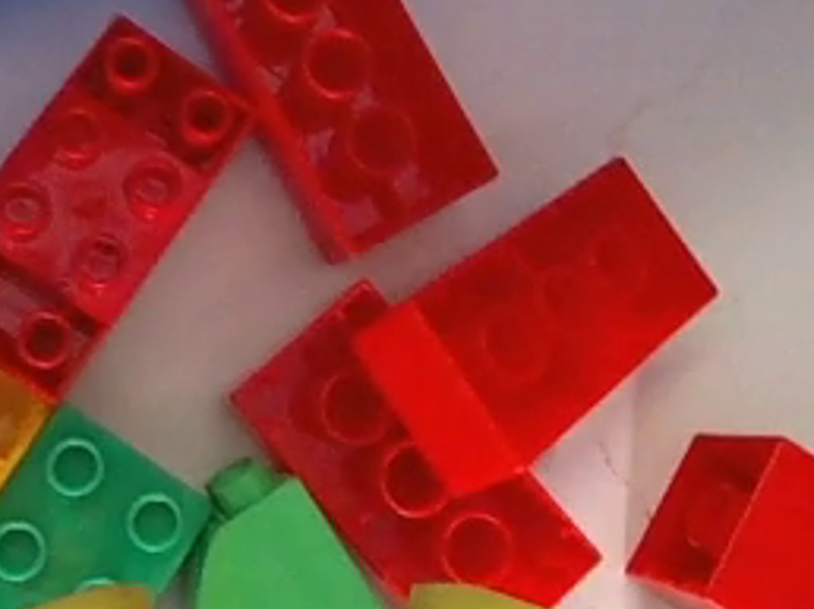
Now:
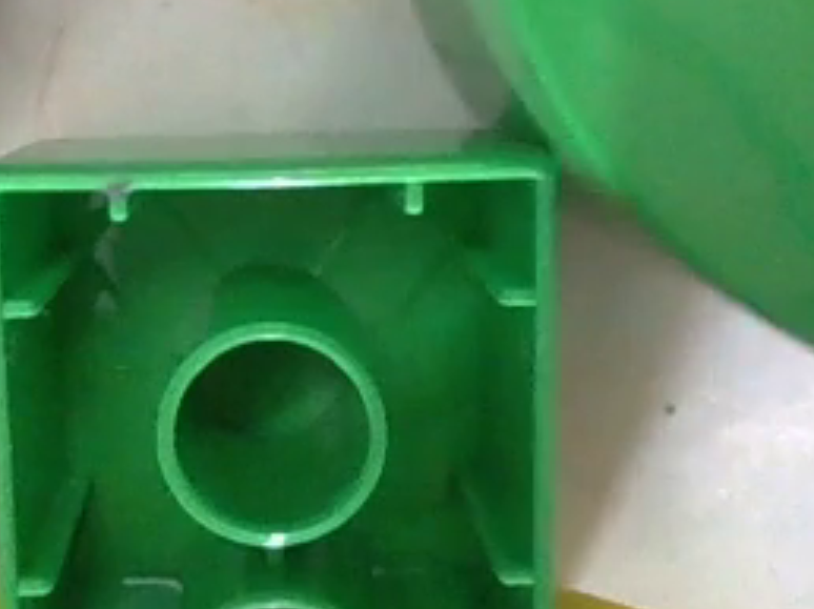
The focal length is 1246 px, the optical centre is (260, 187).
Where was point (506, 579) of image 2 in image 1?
on the gripper
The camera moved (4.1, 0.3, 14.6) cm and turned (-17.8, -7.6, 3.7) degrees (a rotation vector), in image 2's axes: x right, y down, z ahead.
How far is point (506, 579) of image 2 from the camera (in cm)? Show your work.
Match in image 1: it moves with the camera, so can't triangulate
Estimated depth ≈ 7.1 cm
